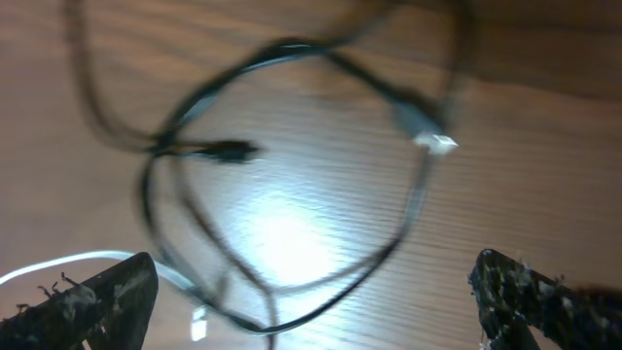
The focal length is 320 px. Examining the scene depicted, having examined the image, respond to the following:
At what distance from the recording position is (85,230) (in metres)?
0.228

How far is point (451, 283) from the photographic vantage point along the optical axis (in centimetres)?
19.2

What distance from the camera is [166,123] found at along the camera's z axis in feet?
0.636

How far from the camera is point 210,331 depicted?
0.773 feet

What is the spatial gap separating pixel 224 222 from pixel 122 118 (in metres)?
0.092

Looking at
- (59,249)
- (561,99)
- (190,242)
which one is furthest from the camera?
(59,249)

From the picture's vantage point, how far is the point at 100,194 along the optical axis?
21.7cm

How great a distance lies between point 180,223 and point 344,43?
0.505ft

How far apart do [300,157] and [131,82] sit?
0.113m

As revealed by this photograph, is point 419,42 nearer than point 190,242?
Yes

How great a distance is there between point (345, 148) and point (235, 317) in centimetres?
14.8

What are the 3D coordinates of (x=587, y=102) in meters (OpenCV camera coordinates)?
(0.138, -0.035, 0.154)

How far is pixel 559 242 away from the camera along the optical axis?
6.88 inches

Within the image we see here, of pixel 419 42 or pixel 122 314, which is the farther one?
pixel 419 42

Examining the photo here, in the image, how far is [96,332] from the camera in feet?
0.218

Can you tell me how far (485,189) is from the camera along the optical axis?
173mm

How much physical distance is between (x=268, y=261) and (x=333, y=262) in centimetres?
4.3

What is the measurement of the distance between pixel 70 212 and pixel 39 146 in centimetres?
5.0

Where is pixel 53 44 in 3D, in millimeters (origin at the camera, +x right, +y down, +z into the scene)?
(-156, -79, 192)

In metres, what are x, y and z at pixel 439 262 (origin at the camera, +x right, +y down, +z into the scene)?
(0.080, 0.054, 0.190)

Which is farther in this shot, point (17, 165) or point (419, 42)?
point (17, 165)

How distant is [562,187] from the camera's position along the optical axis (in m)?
0.167

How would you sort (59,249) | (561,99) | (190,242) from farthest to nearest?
(59,249), (190,242), (561,99)
